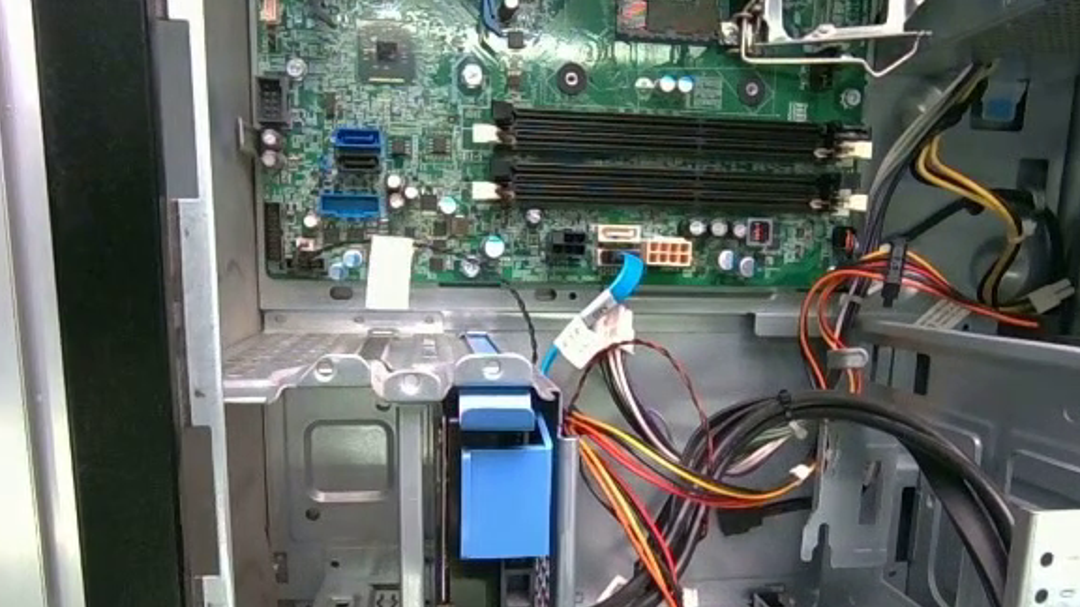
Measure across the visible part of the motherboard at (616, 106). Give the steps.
Real span ≈ 24.5 cm
Opposite edges: (255, 106), (861, 106)
Apparent span = 861 - 255 = 606 px
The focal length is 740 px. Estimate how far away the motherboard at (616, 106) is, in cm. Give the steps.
Depth = focal length · real span / apparent span = 740 · 24.5 / 606 = 29.9 cm
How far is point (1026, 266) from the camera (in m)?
0.341
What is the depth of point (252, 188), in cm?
28.4
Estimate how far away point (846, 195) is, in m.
0.303
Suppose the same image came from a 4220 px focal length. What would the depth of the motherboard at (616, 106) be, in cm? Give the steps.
Depth = focal length · real span / apparent span = 4220 · 24.5 / 606 = 170.6 cm
